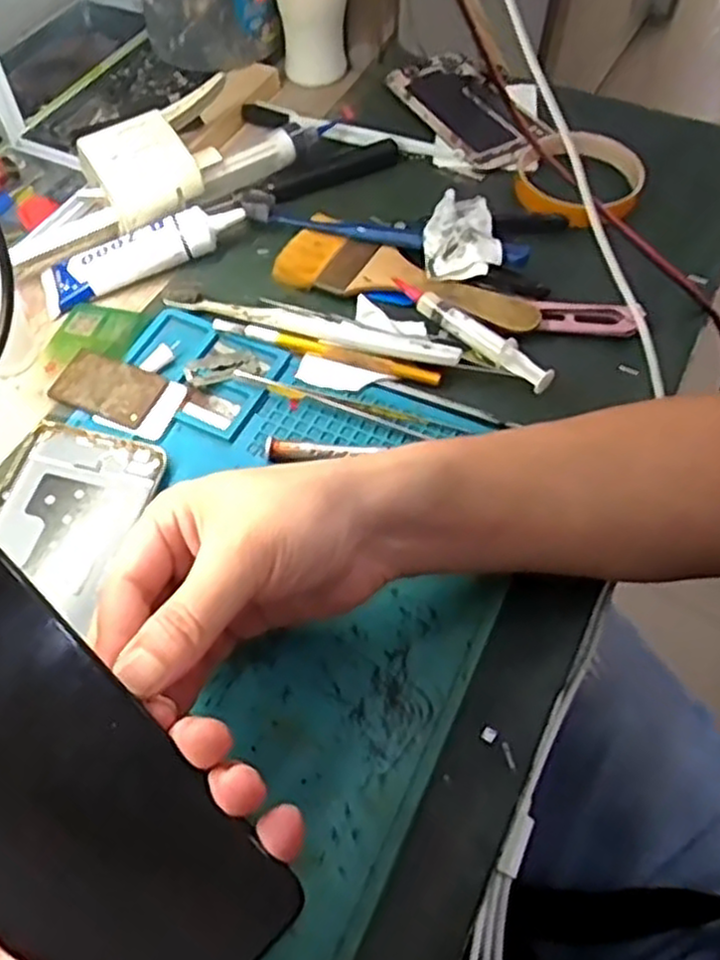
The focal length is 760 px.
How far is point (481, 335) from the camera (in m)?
0.432
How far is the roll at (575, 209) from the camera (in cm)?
50.7
